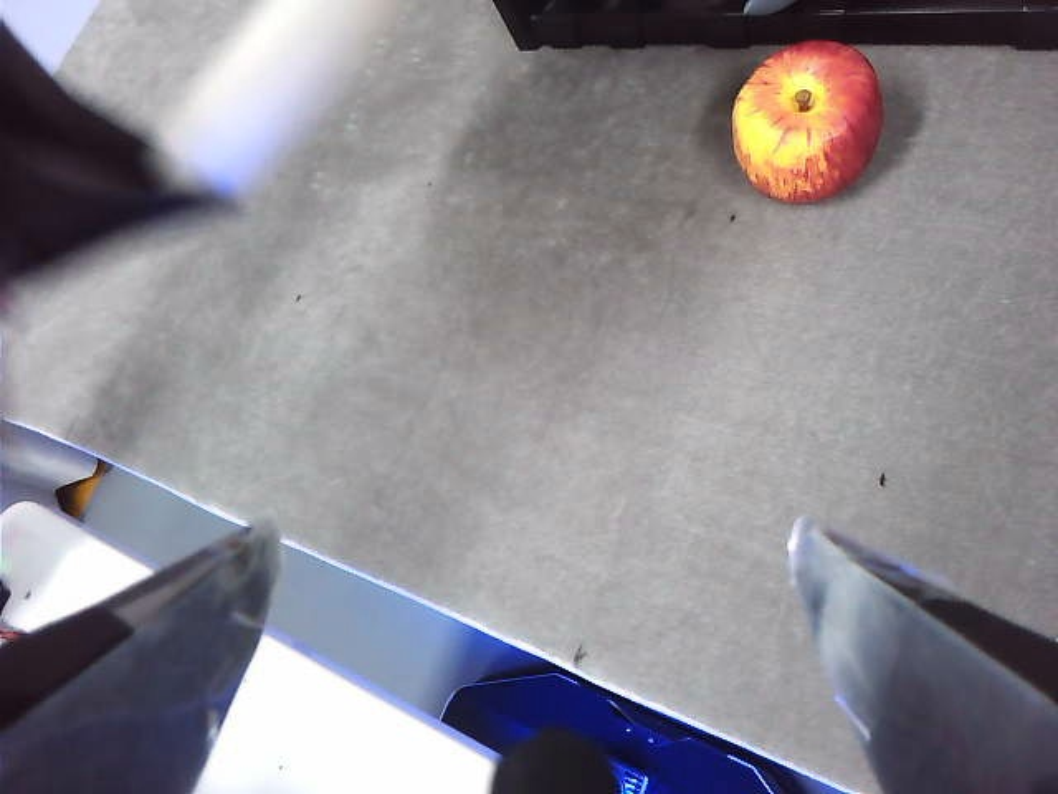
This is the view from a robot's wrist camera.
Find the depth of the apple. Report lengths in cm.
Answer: It's roughly 34.7 cm from the lens.
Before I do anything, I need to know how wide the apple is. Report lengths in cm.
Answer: 6.9 cm wide.
